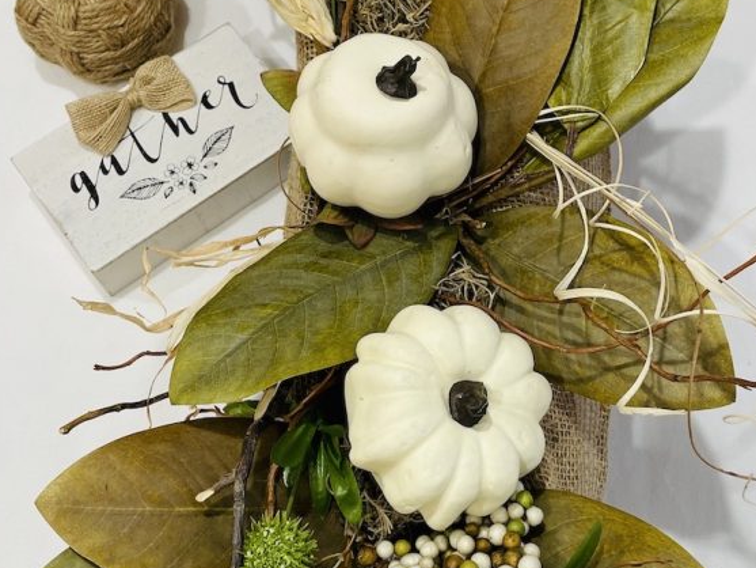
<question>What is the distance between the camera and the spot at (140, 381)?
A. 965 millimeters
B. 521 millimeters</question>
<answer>A. 965 millimeters</answer>
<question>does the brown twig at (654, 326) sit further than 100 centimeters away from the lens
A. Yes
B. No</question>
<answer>B. No</answer>
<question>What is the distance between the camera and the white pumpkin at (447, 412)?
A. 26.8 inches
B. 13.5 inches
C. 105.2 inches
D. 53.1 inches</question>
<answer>A. 26.8 inches</answer>
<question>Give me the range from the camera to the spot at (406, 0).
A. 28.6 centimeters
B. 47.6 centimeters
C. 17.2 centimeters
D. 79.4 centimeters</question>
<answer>D. 79.4 centimeters</answer>
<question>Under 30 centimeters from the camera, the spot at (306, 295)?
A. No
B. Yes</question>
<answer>A. No</answer>
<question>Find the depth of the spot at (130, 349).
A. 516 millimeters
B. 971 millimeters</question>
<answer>B. 971 millimeters</answer>
